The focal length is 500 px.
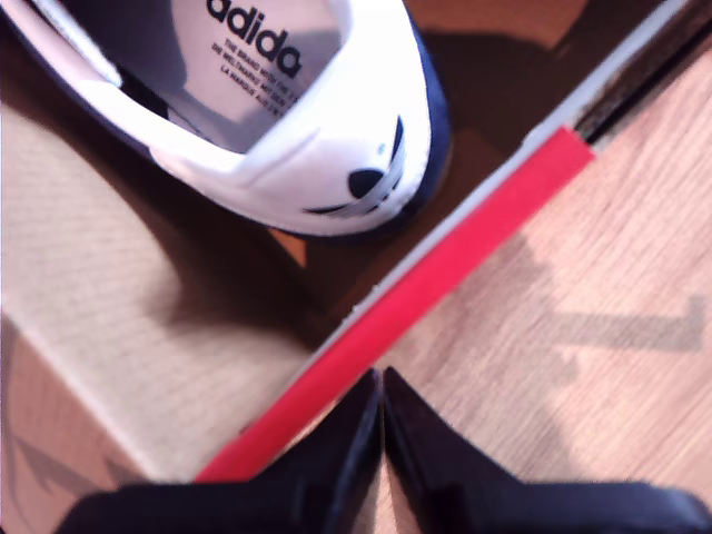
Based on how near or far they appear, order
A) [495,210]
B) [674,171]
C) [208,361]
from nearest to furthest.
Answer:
1. [495,210]
2. [208,361]
3. [674,171]

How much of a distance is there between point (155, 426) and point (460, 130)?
0.450 ft

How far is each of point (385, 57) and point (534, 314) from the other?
0.372 ft

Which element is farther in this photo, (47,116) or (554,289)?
(554,289)

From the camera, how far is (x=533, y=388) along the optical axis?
0.18 m

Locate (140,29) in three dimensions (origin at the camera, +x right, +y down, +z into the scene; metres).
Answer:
(-0.070, -0.077, 0.156)

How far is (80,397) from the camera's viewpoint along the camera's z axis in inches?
3.34

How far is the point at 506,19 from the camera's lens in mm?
171

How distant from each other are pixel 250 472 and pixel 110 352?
0.04 metres

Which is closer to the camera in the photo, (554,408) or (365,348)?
(365,348)

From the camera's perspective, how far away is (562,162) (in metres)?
0.07

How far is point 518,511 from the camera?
53mm

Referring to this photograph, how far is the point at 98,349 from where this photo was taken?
93 millimetres

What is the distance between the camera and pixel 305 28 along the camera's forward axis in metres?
0.14

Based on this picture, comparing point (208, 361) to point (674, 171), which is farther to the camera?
point (674, 171)

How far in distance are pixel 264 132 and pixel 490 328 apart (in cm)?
10.3

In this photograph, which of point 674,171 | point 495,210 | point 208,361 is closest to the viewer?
point 495,210

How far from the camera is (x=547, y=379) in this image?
0.18 meters

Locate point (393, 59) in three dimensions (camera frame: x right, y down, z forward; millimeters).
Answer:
(5, -42, 98)

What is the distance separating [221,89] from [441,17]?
8.1 centimetres

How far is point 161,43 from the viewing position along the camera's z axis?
15.6 cm

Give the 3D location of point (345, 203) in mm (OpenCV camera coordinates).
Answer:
(-5, -16, 108)

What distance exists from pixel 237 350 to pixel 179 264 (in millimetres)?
30
